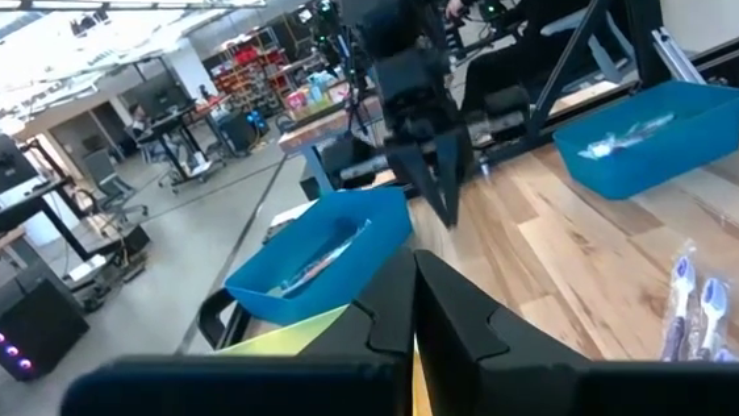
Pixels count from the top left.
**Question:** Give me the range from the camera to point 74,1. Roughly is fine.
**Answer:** 409 cm.

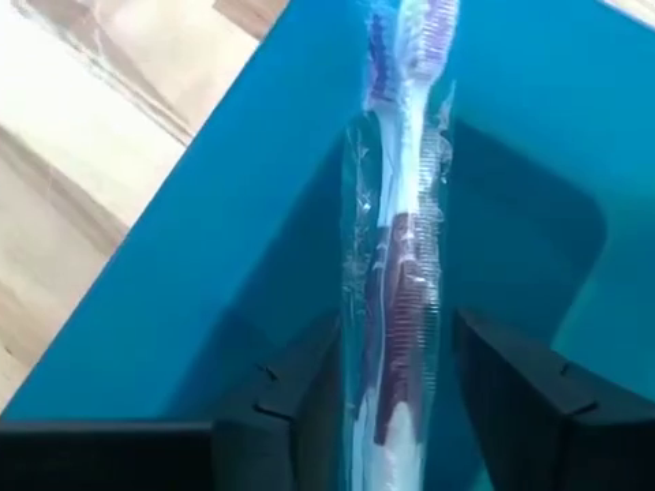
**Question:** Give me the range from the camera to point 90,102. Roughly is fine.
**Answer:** 18 cm.

